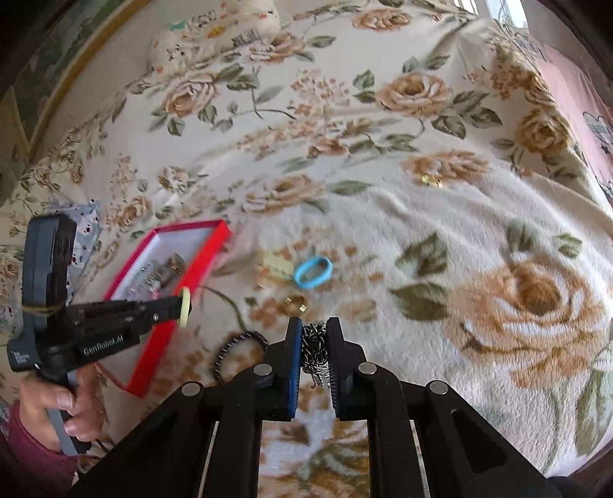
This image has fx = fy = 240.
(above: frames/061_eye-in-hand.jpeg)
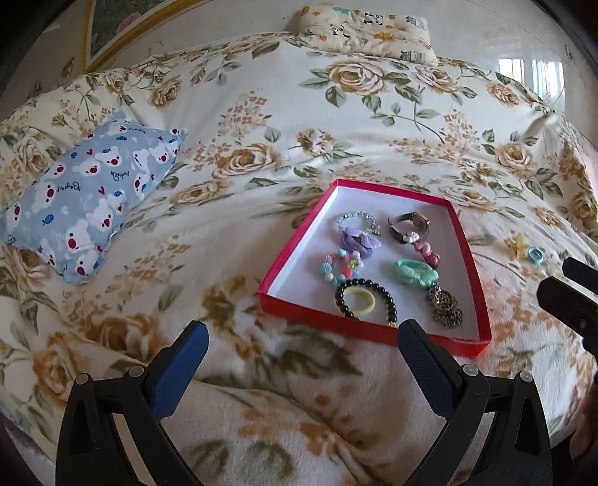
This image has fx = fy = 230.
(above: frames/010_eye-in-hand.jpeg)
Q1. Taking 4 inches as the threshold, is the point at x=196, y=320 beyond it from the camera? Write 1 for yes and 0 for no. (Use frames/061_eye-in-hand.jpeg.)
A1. 1

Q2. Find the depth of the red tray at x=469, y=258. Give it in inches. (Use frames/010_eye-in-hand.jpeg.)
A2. 8.9

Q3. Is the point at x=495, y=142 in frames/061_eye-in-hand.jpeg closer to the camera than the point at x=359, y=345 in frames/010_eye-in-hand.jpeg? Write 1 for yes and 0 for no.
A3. 0

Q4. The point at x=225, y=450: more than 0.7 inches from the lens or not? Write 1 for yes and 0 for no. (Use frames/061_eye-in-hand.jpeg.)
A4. 1

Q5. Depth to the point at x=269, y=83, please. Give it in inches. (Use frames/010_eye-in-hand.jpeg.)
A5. 19.7

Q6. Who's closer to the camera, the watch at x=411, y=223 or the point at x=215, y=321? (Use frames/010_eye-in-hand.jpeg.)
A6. point at x=215, y=321

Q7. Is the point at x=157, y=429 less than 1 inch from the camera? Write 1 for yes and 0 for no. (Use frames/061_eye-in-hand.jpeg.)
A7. 0

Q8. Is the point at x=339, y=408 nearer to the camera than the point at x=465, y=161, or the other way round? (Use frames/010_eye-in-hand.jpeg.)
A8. point at x=339, y=408

